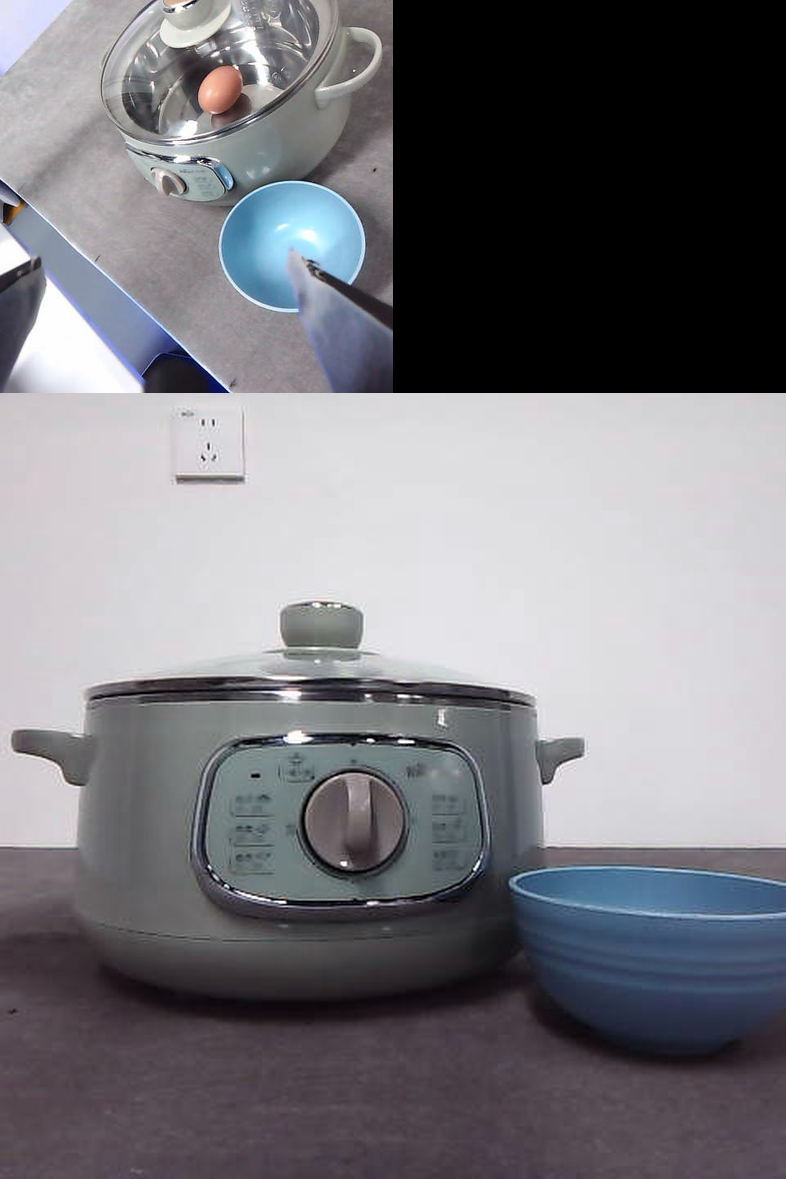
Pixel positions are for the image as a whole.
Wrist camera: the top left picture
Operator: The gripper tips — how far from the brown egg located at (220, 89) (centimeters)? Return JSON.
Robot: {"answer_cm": 29.8}
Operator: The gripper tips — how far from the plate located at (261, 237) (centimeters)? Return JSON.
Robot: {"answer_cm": 25.7}
